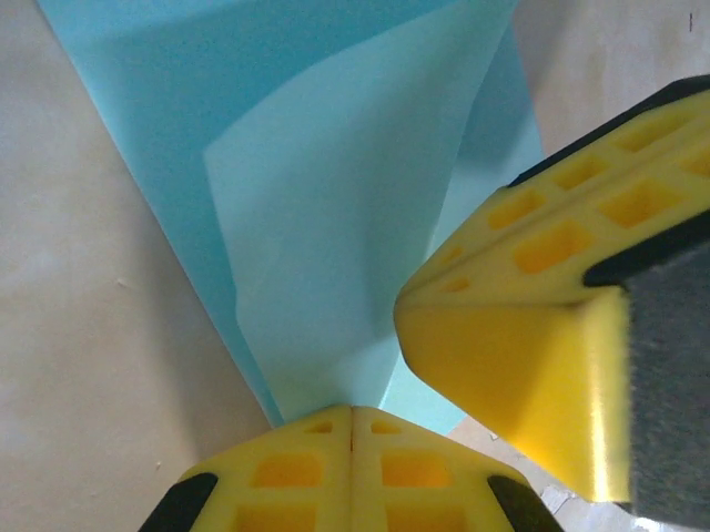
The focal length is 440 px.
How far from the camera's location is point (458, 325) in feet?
0.21

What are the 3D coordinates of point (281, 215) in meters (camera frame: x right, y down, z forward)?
(-0.013, -0.010, 0.083)

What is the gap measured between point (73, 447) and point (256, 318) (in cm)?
3.5

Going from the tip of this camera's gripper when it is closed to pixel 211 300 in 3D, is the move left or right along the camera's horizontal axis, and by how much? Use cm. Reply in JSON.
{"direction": "left", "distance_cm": 2.5}

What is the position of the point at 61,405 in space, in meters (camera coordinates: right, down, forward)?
(-0.044, 0.021, 0.067)

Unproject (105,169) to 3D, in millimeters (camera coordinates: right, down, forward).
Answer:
(-37, -16, 67)

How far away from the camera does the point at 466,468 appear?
0.07m

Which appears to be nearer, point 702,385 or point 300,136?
point 702,385

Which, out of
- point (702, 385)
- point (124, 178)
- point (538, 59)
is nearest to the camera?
point (702, 385)

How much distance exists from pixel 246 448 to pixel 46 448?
3.0cm

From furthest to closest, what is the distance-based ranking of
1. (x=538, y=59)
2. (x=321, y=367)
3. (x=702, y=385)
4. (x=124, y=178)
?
(x=538, y=59), (x=321, y=367), (x=124, y=178), (x=702, y=385)

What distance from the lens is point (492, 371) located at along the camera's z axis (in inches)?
2.47

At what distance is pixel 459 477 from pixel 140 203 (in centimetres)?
6.5

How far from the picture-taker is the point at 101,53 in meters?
0.07

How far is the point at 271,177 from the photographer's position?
0.08m

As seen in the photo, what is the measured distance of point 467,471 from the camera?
0.07 m

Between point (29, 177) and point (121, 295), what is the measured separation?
21 millimetres

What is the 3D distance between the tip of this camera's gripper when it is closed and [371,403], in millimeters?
7

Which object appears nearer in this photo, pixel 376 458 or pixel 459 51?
pixel 376 458

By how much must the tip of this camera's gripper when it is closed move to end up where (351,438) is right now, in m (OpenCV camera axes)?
(0.000, -0.005, -0.017)

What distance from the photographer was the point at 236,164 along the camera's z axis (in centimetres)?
7.8

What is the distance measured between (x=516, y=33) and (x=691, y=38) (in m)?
0.10

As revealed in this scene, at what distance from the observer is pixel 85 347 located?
0.223 feet

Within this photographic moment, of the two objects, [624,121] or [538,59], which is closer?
[624,121]

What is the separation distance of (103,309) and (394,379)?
0.06 meters

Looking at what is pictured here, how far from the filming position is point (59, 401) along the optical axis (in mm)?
67

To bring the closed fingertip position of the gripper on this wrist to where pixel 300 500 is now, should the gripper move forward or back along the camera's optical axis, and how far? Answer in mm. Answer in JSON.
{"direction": "back", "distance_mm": 34}
